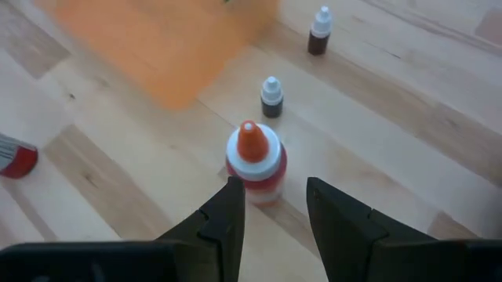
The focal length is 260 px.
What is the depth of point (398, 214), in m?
0.198
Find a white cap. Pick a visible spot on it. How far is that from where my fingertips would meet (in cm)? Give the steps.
Where the fingertips would meet: at (277, 186), depth ~ 10.9 cm
White cap: at (271, 89), depth ~ 19.8 cm
Forward = object depth - fingertip depth = 19.8 - 10.9 = 8.9 cm
Right of the fingertips ~ 0.4 cm
Down from the fingertips ~ -6.0 cm
Distance = sqrt(forward**2 + right**2 + down**2) = sqrt(8.9**2 + 0.4**2 + (-6.0)**2) = 10.7 cm
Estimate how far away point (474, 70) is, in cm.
23.5
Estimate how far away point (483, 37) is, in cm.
24.6
